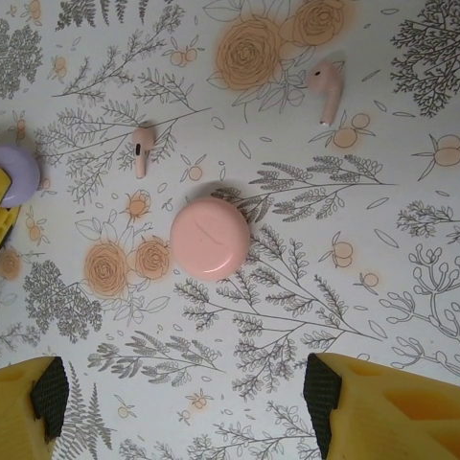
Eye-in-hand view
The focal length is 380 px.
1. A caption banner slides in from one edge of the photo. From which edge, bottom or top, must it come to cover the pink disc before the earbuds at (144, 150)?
bottom
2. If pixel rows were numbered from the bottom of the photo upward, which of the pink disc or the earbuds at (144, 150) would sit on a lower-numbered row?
the pink disc
